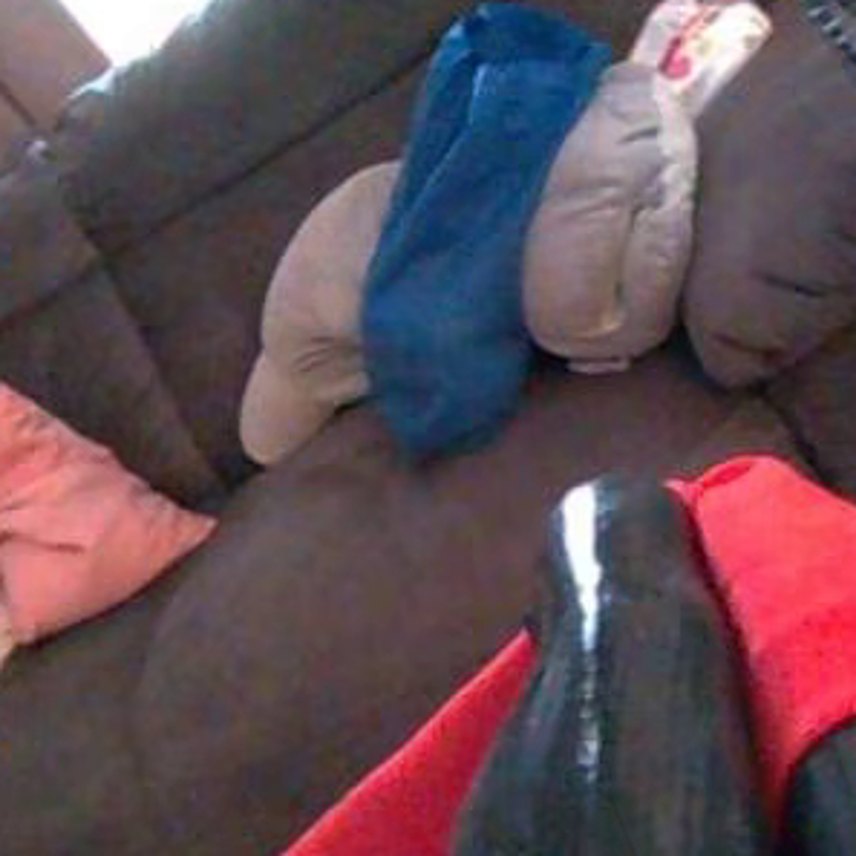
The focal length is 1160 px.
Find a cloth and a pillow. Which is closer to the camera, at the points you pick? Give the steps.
Cloth: pixel (511, 79), depth ≈ 97.8 cm
Pillow: pixel (82, 534), depth ≈ 132.9 cm
Depths: 97.8 < 132.9
Closer: cloth
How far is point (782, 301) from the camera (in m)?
0.88
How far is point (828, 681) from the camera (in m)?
0.06
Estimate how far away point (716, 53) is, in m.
1.18
